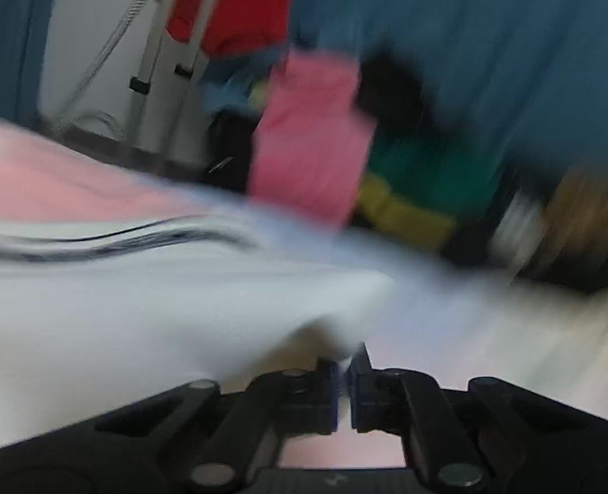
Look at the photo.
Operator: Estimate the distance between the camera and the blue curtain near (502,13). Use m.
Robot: 1.27 m
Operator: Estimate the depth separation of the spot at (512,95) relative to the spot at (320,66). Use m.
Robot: 0.22 m
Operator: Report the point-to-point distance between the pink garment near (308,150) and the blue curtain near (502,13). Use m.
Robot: 0.95 m
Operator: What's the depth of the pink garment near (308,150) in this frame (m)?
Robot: 1.09 m
